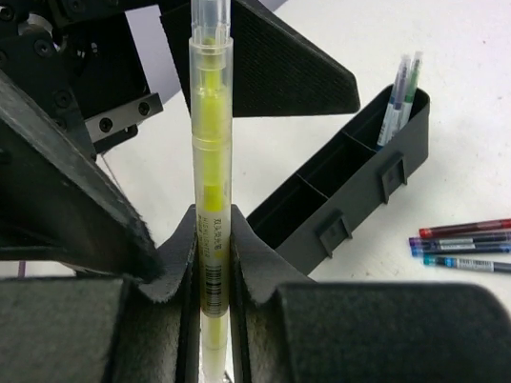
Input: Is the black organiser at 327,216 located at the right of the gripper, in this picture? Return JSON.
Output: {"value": true}
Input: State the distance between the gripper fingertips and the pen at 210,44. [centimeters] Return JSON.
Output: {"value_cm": 8.3}
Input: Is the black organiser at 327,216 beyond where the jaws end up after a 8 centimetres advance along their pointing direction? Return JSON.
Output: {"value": true}
